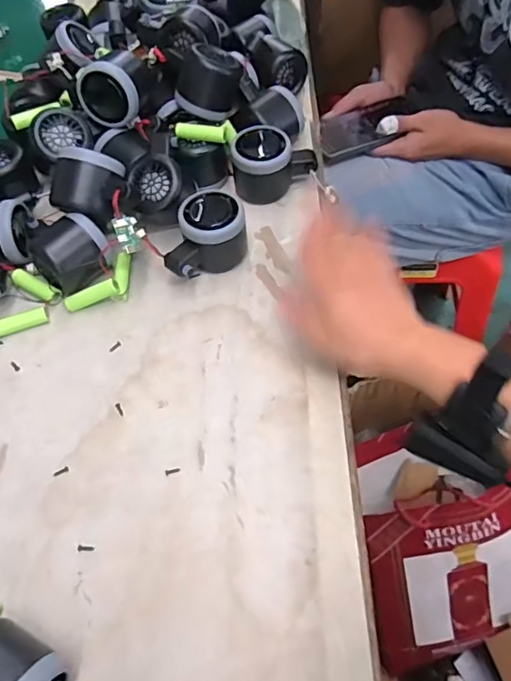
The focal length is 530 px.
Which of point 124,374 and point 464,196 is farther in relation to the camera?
point 464,196

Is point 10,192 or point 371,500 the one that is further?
point 371,500

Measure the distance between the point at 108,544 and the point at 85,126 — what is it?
0.383 m

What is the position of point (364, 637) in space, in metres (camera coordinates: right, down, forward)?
(0.067, 0.182, 0.326)

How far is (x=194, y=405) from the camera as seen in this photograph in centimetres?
41.8

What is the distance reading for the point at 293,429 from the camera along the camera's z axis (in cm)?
40.1

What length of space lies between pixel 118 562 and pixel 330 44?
92.1 cm

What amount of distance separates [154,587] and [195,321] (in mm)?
213

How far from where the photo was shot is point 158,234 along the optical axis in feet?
1.649

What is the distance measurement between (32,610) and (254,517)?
155mm

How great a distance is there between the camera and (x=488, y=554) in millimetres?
740

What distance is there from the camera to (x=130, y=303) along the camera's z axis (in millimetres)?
477

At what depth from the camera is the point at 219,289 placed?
483 mm

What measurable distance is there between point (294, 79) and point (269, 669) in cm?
58.5

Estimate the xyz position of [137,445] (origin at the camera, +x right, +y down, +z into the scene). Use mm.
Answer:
(-90, 80, 405)

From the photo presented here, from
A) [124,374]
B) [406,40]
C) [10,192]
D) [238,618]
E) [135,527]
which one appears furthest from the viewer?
[406,40]

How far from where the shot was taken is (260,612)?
337 mm

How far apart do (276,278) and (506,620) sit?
2.002ft

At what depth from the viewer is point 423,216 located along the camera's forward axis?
2.311ft

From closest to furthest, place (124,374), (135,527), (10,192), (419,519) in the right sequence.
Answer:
(135,527) < (124,374) < (10,192) < (419,519)

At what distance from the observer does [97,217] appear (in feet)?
1.543

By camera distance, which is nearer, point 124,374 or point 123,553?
point 123,553

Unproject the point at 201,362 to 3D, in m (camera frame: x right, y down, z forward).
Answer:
(-0.045, 0.018, 0.441)
